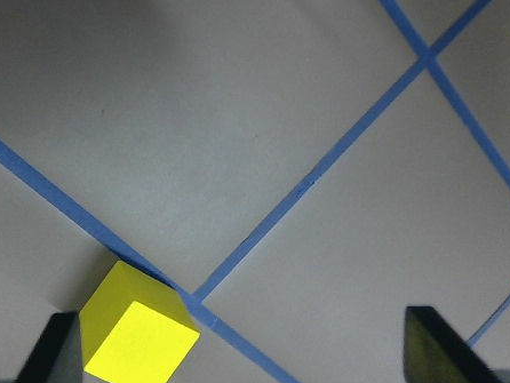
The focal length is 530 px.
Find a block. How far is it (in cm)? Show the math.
Position in the image: (140, 333)
Edges: (101, 378), (167, 286)
Size in pixels = √((167 − 101)² + (378 − 286)²) = 113 px
Physical size ≈ 6.8 cm
Depth = focal length × physical size ÷ size in pixels = 530 × 6.8 ÷ 113 = 31.9 cm
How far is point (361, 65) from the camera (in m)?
0.374
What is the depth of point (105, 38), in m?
0.318
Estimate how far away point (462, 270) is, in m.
0.438
